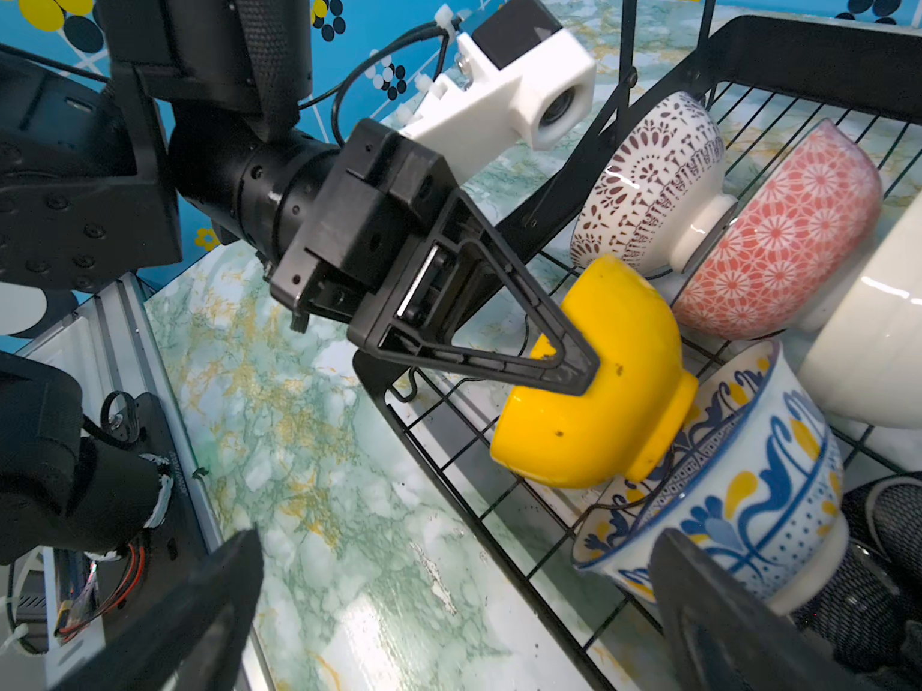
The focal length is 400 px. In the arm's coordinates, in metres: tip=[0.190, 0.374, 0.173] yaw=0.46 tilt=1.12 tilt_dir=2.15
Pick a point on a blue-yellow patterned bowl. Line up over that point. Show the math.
Blue-yellow patterned bowl: pixel (744, 484)
Where the gripper would land: (517, 607)
Error right in the picture ≈ 0.082 m
Error up in the picture ≈ 0.021 m
Picture right, in the arm's axes = (cos(yaw), sin(yaw)) = (cos(0.46), sin(0.46)) = (0.896, 0.444)
Picture up, in the arm's axes = (-sin(yaw), cos(yaw)) = (-0.444, 0.896)
Move = error right × picture right + error up × picture up = 0.082 × (0.896, 0.444) + 0.021 × (-0.444, 0.896) = (0.064, 0.055) m
Goal = tip + move = (0.190, 0.374) + (0.064, 0.055) = (0.254, 0.429) m
Length of the move = √(0.064² + 0.055²) = 0.084 m
Lined up before moving (within 0.02 m)? 0.084 ≥ 0.02, so no
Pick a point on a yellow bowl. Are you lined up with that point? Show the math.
Yellow bowl: pixel (568, 442)
Where the gripper would land: (517, 607)
Error right in the picture ≈ 0.034 m
Error up in the picture ≈ 0.042 m
Picture right, in the arm's axes = (cos(yaw), sin(yaw)) = (cos(0.46), sin(0.46)) = (0.896, 0.444)
Picture up, in the arm's axes = (-sin(yaw), cos(yaw)) = (-0.444, 0.896)
Move = error right × picture right + error up × picture up = 0.034 × (0.896, 0.444) + 0.042 × (-0.444, 0.896) = (0.012, 0.053) m
Goal = tip + move = (0.190, 0.374) + (0.012, 0.053) = (0.202, 0.427) m
Length of the move = √(0.012² + 0.053²) = 0.054 m
Lined up (within 0.02 m)? 0.054 ≥ 0.02, so no
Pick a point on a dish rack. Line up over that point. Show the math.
Dish rack: pixel (777, 74)
Where the gripper would land: (517, 607)
Error right in the picture ≈ 0.250 m
Error up in the picture ≈ 0.337 m
Picture right, in the arm's axes = (cos(yaw), sin(yaw)) = (cos(0.46), sin(0.46)) = (0.896, 0.444)
Picture up, in the arm's axes = (-sin(yaw), cos(yaw)) = (-0.444, 0.896)
Move = error right × picture right + error up × picture up = 0.250 × (0.896, 0.444) + 0.337 × (-0.444, 0.896) = (0.074, 0.413) m
Goal = tip + move = (0.190, 0.374) + (0.074, 0.413) = (0.264, 0.787) m
Length of the move = √(0.074² + 0.413²) = 0.420 m
Lined up before moving (within 0.02 m)? 0.420 ≥ 0.02, so no
